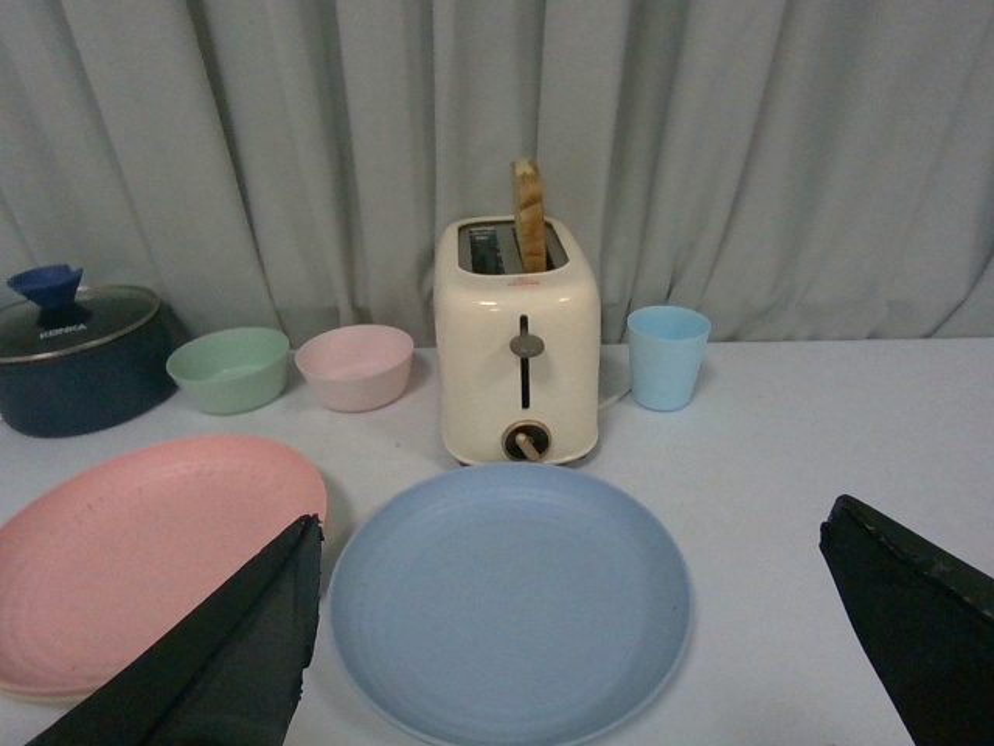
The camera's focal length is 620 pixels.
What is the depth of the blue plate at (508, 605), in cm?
39.1
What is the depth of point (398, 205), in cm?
62.0
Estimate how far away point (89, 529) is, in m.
0.472
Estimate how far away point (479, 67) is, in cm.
55.6
